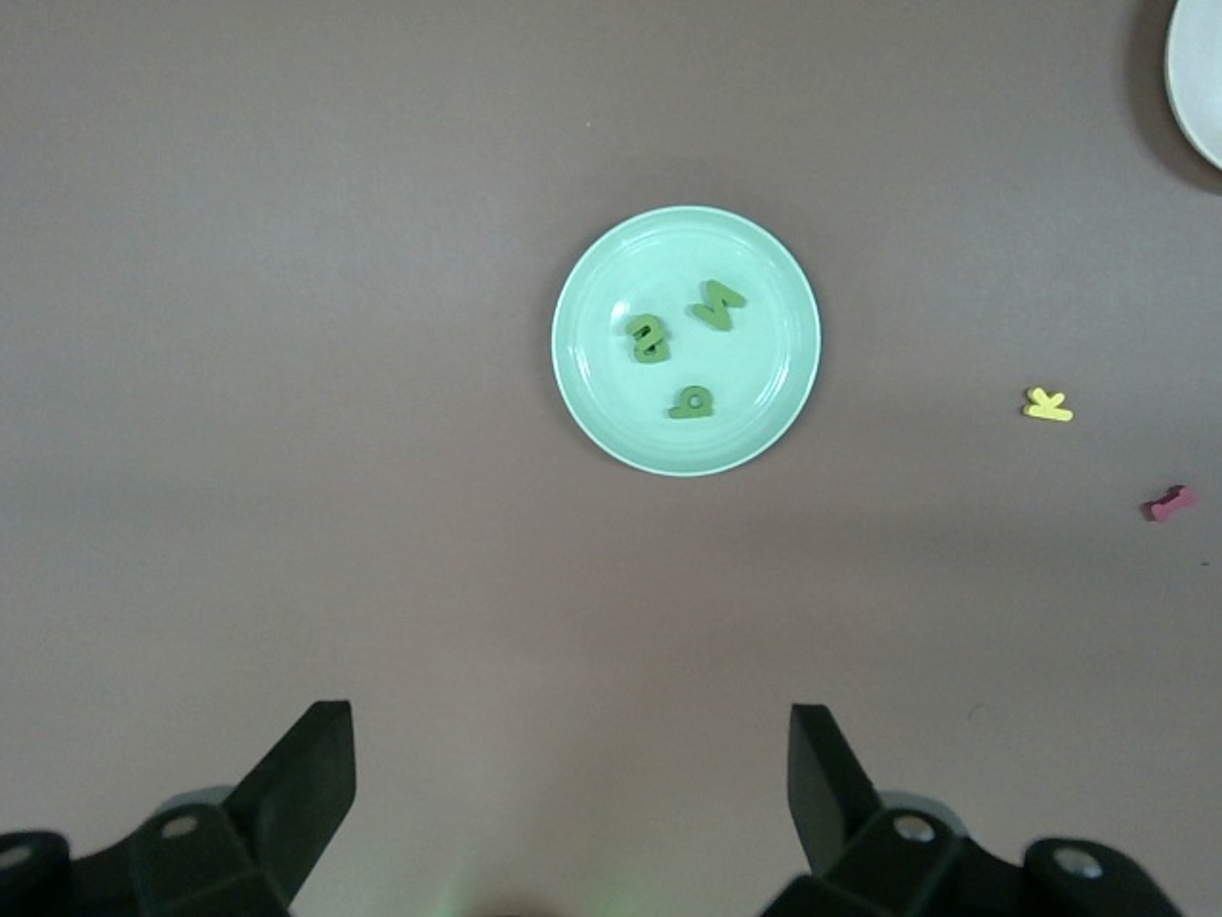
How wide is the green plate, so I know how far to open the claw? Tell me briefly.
Maybe 0.200 m.
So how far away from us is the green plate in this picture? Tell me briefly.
About 0.573 m from the camera.
